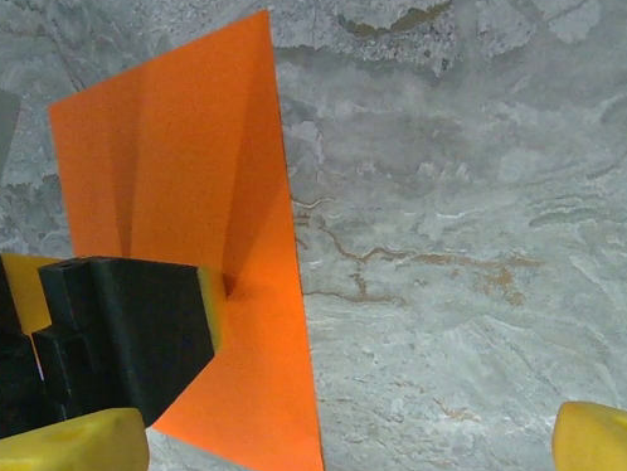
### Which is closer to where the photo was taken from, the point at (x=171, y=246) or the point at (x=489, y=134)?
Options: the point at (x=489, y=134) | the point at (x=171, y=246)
the point at (x=489, y=134)

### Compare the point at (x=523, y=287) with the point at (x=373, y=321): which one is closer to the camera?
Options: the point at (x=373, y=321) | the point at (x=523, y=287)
the point at (x=523, y=287)

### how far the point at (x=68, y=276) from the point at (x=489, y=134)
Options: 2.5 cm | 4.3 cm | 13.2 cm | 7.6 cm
13.2 cm

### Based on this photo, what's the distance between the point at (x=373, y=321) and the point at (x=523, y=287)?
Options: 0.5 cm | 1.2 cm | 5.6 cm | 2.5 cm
5.6 cm

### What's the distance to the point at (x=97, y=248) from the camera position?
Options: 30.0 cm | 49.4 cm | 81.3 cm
30.0 cm

